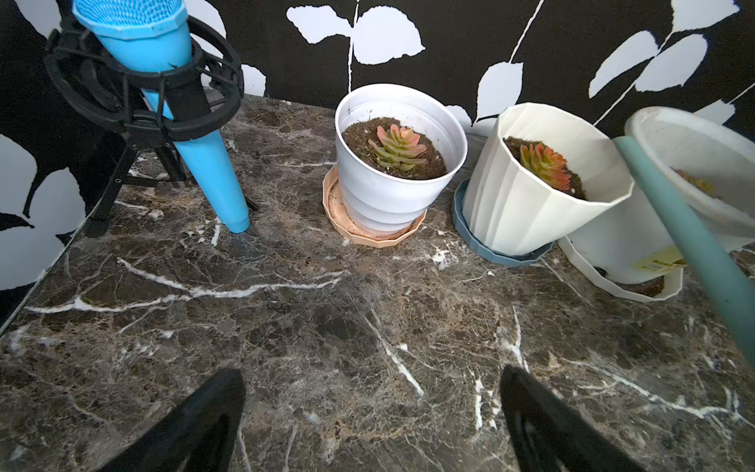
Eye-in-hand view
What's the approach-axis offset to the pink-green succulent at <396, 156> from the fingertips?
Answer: 206 millimeters
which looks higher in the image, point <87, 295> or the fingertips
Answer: Point <87, 295>
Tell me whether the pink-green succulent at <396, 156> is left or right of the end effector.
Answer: Right
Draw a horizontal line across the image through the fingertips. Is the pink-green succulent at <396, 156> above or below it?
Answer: Above
